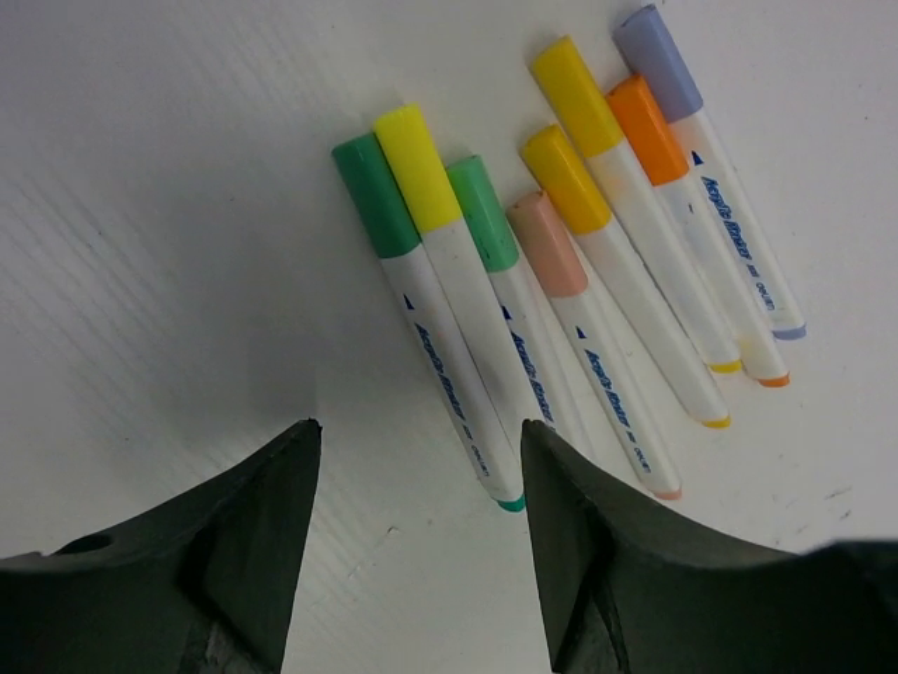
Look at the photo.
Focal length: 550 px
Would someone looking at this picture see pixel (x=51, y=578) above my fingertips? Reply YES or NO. NO
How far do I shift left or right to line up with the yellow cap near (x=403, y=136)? left: 0.005 metres
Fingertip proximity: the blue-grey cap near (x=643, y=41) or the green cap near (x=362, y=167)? the green cap
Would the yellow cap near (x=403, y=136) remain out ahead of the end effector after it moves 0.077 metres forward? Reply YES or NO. NO
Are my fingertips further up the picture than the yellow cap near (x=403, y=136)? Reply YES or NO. NO
